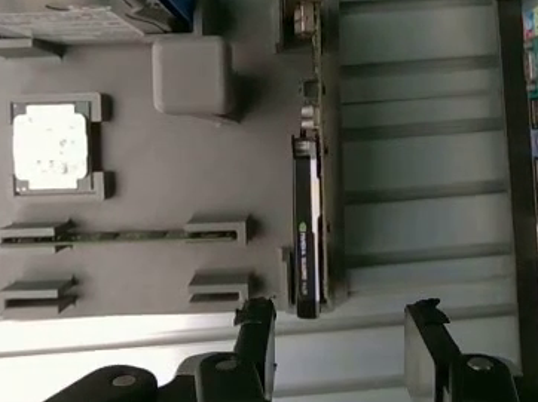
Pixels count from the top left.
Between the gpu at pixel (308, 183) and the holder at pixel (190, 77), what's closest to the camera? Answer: the holder
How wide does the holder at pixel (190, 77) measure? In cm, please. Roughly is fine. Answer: 3 centimeters
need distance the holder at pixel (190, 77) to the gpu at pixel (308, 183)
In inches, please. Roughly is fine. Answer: 4 inches
